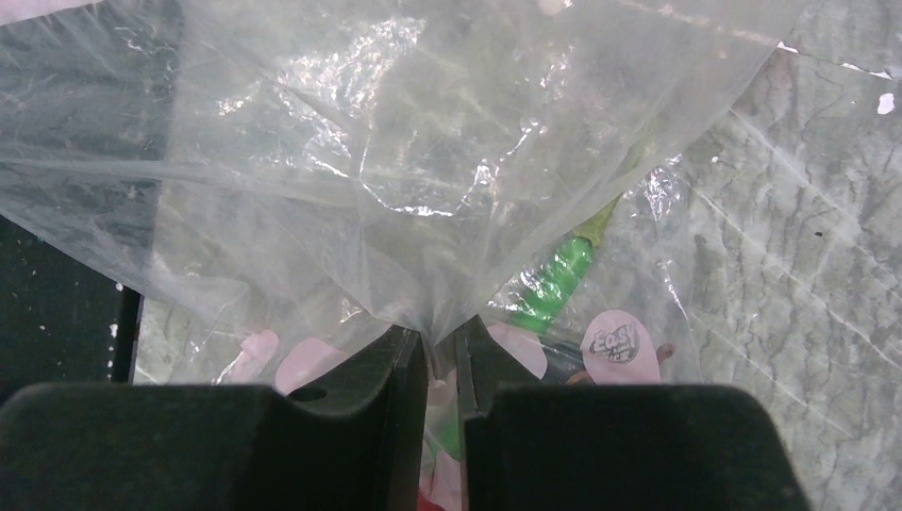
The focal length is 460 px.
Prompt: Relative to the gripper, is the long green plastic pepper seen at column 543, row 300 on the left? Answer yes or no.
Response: no

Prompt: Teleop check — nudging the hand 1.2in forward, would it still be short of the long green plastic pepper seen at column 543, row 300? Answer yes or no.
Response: no

